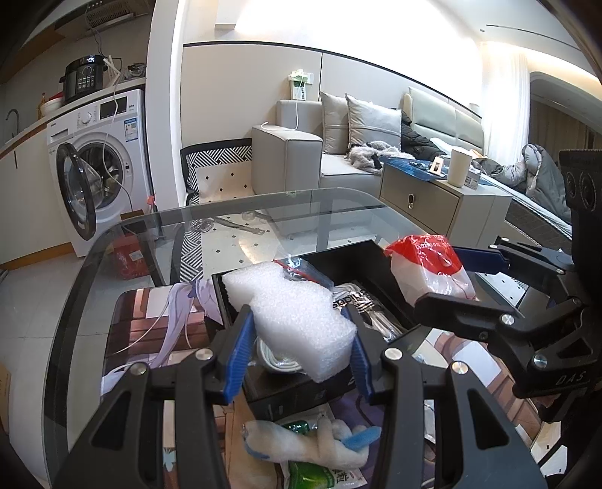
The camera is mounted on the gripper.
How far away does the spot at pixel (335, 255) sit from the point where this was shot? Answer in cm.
The camera is 24.1 cm from the spot at pixel (335, 255).

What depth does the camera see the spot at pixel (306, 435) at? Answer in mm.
Maybe 124 mm.

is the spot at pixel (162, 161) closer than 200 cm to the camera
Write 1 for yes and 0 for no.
1

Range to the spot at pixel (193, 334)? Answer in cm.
21.9 cm from the camera.

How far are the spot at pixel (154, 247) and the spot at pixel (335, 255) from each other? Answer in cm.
About 32.4 cm apart.

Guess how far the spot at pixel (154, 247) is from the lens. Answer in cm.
It's about 36.1 cm away.

